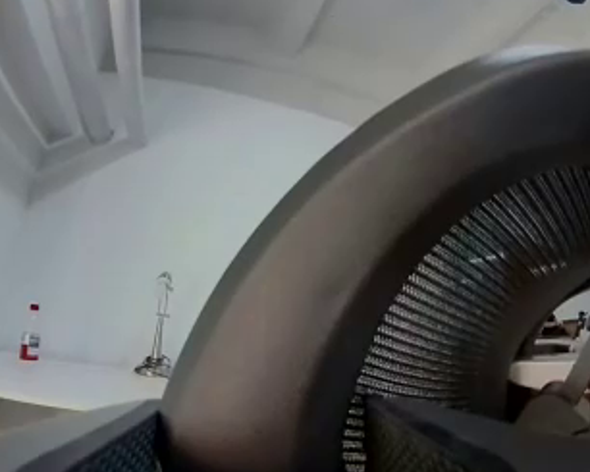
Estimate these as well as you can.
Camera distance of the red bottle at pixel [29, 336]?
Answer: 699 millimetres
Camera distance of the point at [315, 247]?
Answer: 69 millimetres
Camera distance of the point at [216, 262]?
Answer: 1382 millimetres
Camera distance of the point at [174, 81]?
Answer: 1625 millimetres
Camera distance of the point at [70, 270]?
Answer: 1094 millimetres
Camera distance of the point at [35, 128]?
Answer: 1064 millimetres
